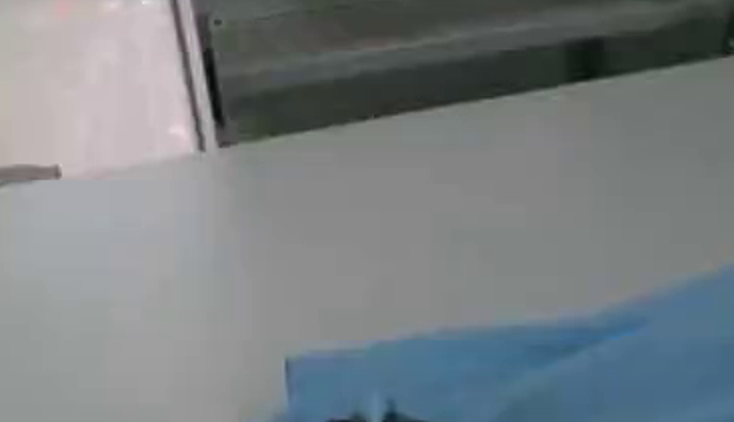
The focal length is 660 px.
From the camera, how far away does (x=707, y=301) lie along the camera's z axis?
32.0cm

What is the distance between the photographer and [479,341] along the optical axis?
0.979 ft

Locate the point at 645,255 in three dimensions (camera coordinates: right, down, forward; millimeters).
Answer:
(150, 24, 364)

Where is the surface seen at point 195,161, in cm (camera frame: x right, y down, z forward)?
(-14.3, -4.1, 54.8)

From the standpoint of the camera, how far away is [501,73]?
1624mm

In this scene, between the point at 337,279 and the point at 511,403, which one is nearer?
the point at 511,403

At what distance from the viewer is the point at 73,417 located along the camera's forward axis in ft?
0.900

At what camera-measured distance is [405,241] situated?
39.7cm

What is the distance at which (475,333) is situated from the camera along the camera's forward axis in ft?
0.995

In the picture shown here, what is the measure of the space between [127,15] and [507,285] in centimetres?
142.3

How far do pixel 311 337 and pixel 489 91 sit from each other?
1.393 meters

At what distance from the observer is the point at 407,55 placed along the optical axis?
1.162m

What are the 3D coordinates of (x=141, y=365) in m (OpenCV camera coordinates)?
(-0.108, 0.073, 0.305)

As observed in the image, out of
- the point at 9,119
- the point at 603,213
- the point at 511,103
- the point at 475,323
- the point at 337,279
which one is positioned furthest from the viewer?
the point at 9,119

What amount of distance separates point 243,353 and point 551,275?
16.6 cm

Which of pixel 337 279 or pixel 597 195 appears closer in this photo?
pixel 337 279

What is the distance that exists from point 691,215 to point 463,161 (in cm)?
16.3

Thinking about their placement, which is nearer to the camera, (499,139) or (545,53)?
(499,139)

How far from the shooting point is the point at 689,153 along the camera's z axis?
1.606 ft

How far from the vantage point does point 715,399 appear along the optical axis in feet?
0.857

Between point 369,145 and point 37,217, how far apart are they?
26.1 centimetres

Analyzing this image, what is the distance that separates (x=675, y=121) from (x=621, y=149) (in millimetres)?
79

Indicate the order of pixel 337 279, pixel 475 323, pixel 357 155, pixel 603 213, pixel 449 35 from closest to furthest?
pixel 475 323, pixel 337 279, pixel 603 213, pixel 357 155, pixel 449 35
